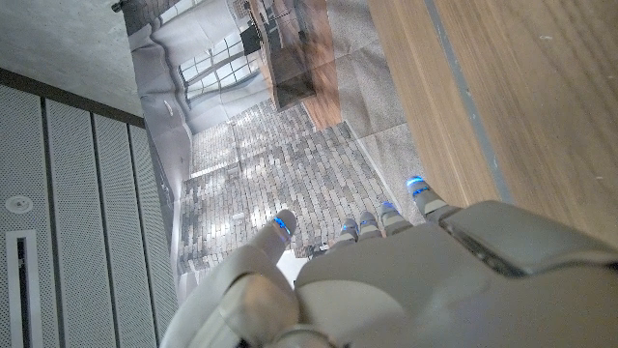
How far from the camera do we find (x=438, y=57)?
265 mm

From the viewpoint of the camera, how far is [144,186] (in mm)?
1486

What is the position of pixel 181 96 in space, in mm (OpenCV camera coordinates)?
(-444, -280, 737)

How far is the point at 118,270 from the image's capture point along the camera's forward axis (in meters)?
1.214

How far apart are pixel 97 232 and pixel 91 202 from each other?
0.156 metres

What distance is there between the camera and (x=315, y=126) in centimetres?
59.6

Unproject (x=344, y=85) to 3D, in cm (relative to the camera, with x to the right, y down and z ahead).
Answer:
(9.2, -24.6, 57.8)

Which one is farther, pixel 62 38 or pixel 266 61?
pixel 62 38

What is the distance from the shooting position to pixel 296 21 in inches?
24.65

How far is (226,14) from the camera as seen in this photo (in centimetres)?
68.0

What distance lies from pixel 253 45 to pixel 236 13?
0.106m

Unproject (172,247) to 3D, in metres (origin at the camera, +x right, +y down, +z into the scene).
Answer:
(-0.473, 0.200, 0.736)

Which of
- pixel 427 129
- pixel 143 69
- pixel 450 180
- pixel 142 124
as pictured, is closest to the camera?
pixel 450 180

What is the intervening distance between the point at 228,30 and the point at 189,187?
19.14 inches

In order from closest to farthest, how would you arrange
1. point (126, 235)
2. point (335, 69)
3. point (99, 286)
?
1. point (335, 69)
2. point (99, 286)
3. point (126, 235)

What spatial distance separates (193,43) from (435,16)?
78.1cm

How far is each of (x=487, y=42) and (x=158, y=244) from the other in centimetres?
180.9

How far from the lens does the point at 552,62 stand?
12.9 cm

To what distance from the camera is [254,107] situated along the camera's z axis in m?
0.652

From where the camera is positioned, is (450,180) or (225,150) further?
(225,150)

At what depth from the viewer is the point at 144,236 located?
139.4 cm

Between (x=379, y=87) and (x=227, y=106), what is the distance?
457mm

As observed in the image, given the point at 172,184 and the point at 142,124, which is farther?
the point at 142,124
